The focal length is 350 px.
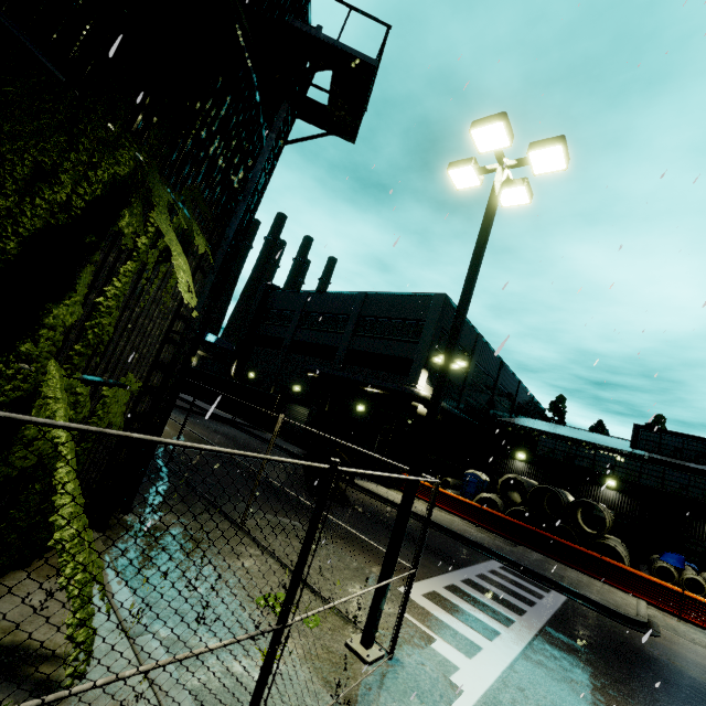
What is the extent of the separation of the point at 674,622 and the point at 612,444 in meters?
15.8

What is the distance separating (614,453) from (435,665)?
25.8m

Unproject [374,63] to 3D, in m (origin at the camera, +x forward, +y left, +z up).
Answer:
(7.66, -0.47, 6.28)

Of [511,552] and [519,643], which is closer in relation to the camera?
[519,643]

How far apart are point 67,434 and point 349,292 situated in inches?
1216

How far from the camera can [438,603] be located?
9195mm

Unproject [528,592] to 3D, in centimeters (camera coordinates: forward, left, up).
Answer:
(1262, -629, -858)

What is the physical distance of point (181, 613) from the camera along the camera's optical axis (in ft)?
17.9

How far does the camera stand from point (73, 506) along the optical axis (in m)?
4.06

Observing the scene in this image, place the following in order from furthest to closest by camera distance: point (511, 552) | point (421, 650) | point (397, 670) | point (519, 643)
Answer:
point (511, 552), point (519, 643), point (421, 650), point (397, 670)

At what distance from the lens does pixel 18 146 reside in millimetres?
3574

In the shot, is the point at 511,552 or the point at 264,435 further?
the point at 264,435

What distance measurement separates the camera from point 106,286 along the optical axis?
16.4 feet

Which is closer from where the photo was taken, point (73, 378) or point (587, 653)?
point (73, 378)

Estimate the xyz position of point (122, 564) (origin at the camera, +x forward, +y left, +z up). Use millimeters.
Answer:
(6188, 4032, -3703)

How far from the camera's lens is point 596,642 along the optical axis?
10.2 meters

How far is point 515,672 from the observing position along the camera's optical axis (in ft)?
23.7

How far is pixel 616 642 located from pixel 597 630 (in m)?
0.54

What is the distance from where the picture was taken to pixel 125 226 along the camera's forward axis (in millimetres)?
4867

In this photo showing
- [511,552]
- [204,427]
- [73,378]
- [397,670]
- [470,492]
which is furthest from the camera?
[470,492]

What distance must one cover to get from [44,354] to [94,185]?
2.12 meters

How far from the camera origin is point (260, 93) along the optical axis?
289 inches

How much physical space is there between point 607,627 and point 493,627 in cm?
615
